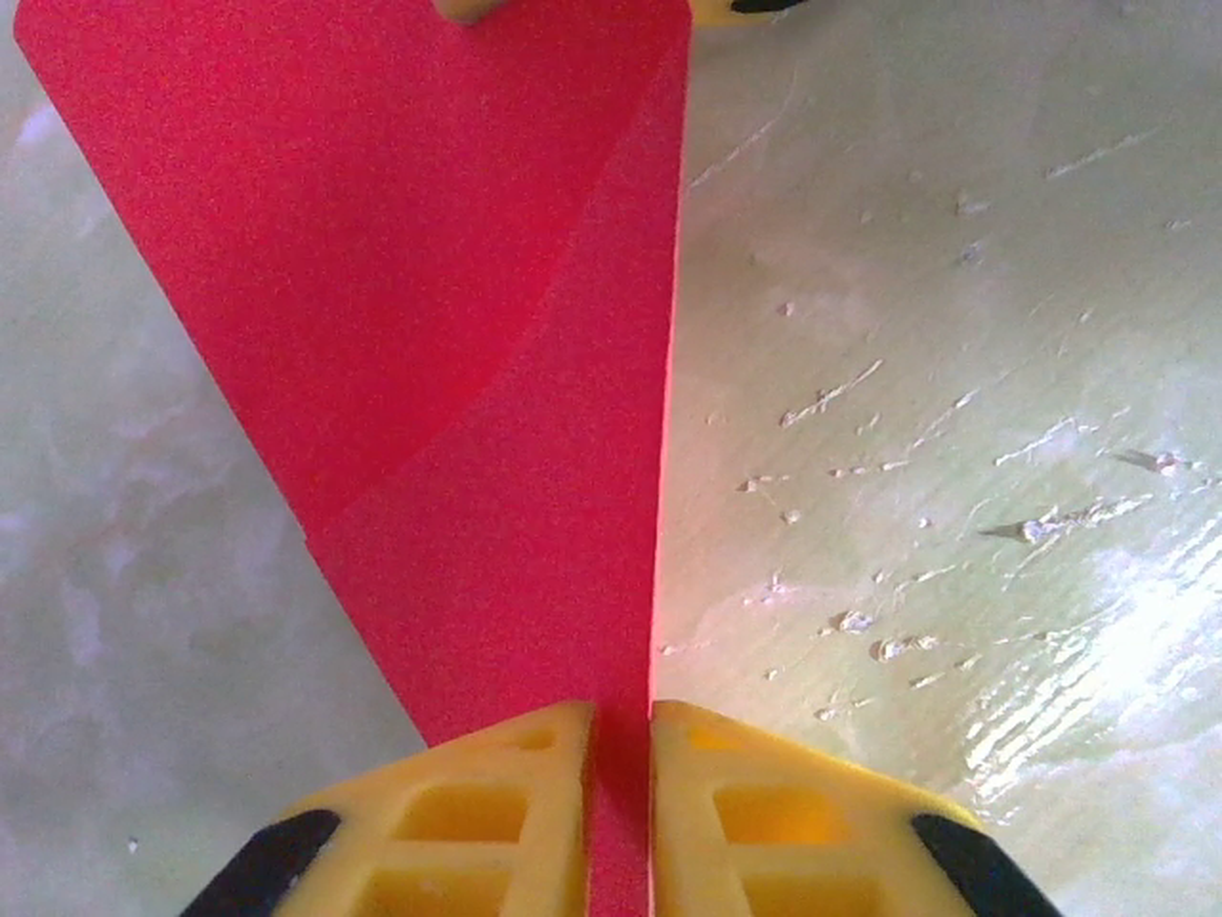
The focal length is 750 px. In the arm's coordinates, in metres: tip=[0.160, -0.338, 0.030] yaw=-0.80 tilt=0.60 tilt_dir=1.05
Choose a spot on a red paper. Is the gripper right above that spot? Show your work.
Red paper: at (401, 218)
Spot straight below the gripper: (636, 672)
Error right in the image ≈ -0.037 m
Error up in the image ≈ 0.068 m
Image right, in the arm's axes = (cos(yaw), sin(yaw)) = (cos(-0.80), sin(-0.80)) = (0.697, -0.717)
Image up, in the arm's axes = (-sin(yaw), cos(yaw)) = (0.717, 0.697)
Move = error right * image right + error up * image up = -0.037 * (0.697, -0.717) + 0.068 * (0.717, 0.697) = (0.023, 0.074) m
Target = tip + move = (0.160, -0.338) + (0.023, 0.074) = (0.183, -0.264) m
Distance to move = sqrt(0.023^2 + 0.074^2) = 0.077 m
Lined up (within 0.02 m)? 0.077 >= 0.02, so no
